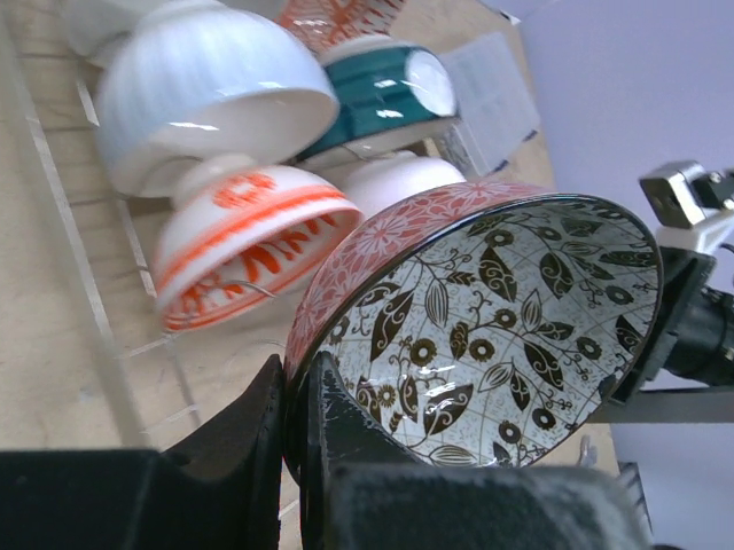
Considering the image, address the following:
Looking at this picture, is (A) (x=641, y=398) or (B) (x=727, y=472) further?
(B) (x=727, y=472)

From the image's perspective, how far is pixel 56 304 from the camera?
9.86 inches

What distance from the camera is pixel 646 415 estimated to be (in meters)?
0.327

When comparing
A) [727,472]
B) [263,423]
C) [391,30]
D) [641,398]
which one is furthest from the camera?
[727,472]

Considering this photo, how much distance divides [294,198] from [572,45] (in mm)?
757

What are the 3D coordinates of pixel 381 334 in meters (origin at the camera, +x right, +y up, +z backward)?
(0.005, -0.020, -0.167)

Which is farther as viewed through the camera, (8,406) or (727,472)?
(727,472)

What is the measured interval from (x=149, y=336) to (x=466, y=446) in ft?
0.649

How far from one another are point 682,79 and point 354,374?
74.7 centimetres

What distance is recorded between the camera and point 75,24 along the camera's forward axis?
0.843 feet

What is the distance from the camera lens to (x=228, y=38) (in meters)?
0.205

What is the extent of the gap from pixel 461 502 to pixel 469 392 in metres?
0.152

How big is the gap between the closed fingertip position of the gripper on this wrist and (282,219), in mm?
75

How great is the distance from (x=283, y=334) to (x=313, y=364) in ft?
0.785

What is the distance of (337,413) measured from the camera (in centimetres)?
9.8

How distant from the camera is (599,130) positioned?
766 millimetres

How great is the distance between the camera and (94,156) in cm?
28.2

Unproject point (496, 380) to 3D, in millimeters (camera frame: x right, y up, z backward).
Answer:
(46, -38, -180)

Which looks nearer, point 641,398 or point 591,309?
point 591,309

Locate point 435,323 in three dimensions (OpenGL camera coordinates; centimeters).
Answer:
(2.4, -1.7, -17.7)

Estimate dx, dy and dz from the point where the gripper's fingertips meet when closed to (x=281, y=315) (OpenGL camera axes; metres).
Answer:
(-0.043, -0.003, -0.208)

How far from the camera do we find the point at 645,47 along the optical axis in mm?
728

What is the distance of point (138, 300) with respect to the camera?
0.283 m

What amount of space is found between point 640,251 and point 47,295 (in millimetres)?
269

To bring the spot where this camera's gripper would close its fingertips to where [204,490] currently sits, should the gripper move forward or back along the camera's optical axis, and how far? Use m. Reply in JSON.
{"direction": "back", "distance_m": 0.108}

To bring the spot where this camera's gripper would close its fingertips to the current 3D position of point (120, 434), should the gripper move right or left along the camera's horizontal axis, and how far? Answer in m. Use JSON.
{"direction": "left", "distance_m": 0.116}

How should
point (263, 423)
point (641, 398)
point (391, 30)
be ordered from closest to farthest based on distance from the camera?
point (263, 423), point (641, 398), point (391, 30)
